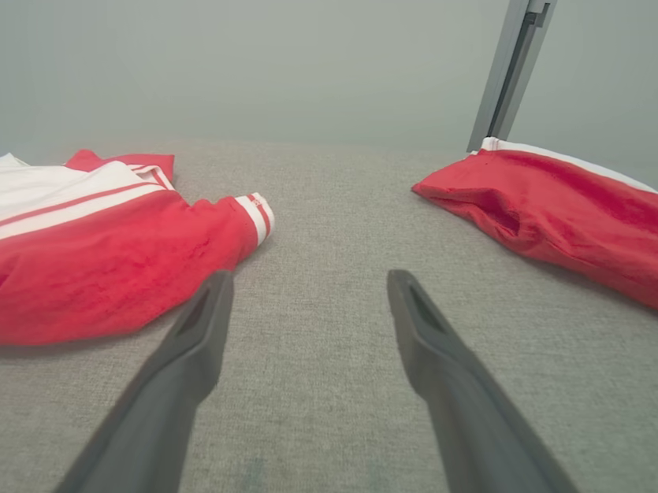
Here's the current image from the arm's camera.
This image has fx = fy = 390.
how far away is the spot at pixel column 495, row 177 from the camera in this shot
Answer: The depth is 31.3 cm.
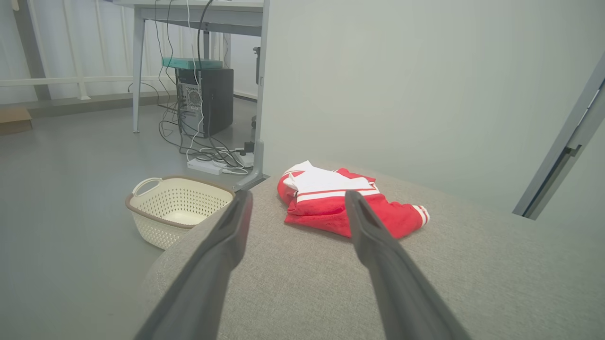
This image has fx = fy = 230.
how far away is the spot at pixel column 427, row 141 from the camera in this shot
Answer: The depth is 73.8 cm.
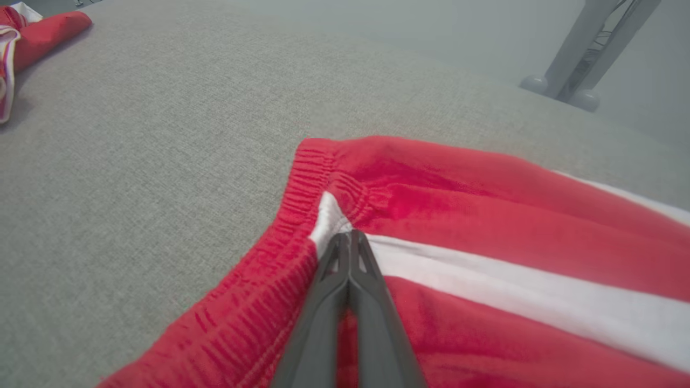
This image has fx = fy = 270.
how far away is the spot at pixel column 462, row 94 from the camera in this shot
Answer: The depth is 15.4 cm.
